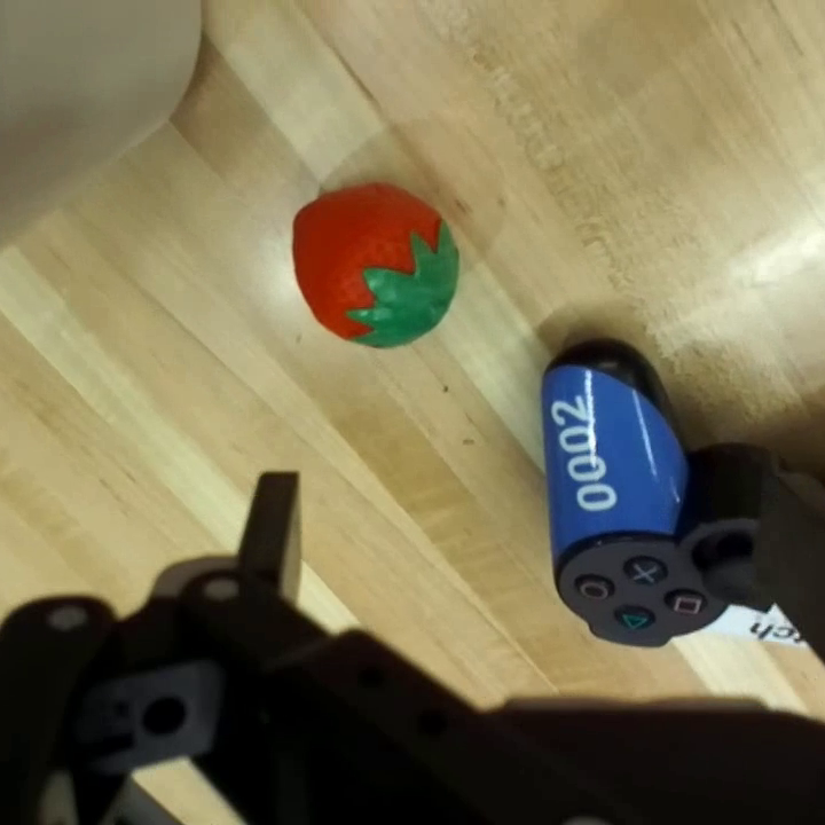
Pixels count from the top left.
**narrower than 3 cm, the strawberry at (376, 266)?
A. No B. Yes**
A.

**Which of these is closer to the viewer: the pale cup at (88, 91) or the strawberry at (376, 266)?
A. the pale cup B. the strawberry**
A.

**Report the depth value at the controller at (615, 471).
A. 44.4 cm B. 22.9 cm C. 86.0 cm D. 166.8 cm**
B.

